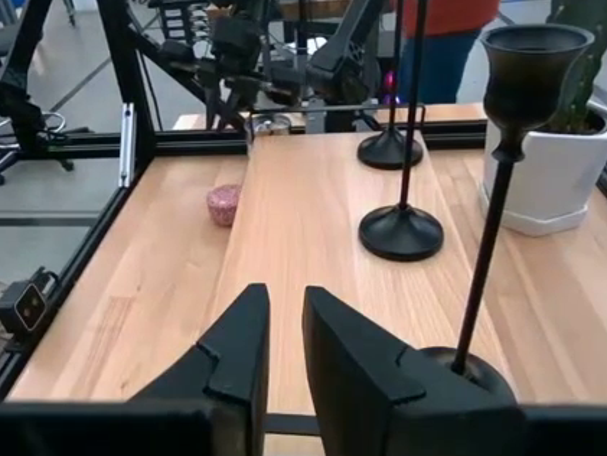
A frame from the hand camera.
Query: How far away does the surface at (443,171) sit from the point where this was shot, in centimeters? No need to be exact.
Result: 77cm
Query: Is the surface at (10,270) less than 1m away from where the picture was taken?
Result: No
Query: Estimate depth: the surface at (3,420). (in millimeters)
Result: 32mm
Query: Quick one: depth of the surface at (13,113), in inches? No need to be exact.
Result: 32in
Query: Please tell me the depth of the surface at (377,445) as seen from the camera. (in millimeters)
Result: 65mm
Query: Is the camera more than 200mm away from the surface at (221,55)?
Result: Yes
